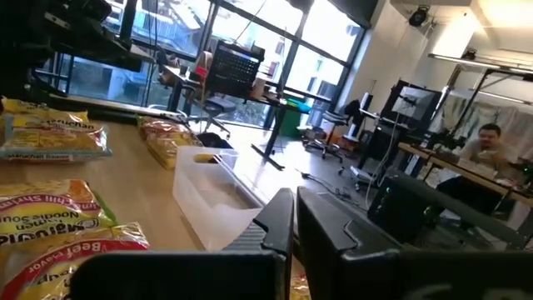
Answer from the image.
**Question:** From the wrist camera's point of view, how high or low is the yellow Maruchan packet seen at (39, 262) relative to the gripper's aim? Answer in cm.
**Answer:** Move 10.8 centimetres down.

**Question:** need to line the fingers up with the yellow Maruchan packet seen at (39, 262), which way, left or right?
**Answer:** Looks like left.

**Question:** How far in the gripper's pointing direction does the yellow Maruchan packet seen at (39, 262) lie beyond the fingertips? Answer in cm.
**Answer:** I'd say 7.8 centimetres.

